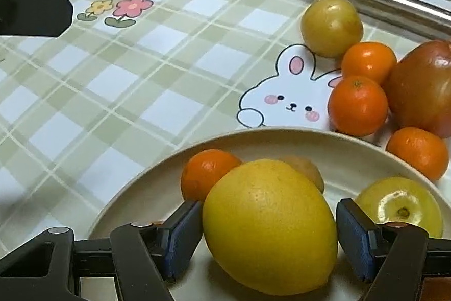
Operator: Rotate this picture by 180°. Which side is the small orange located at (205, 171) on relative to the round yellow fruit located at (332, 26), left or right?
Robot: Right
Operator: If this photo were flipped top-to-bottom, would the round yellow fruit located at (332, 26) appear to the left or right of the large red-brown fruit located at (434, 88)?
Robot: Left
Operator: After a horizontal flip of the image, would the small orange located at (205, 171) sit on the left side of the dimple?
Robot: No
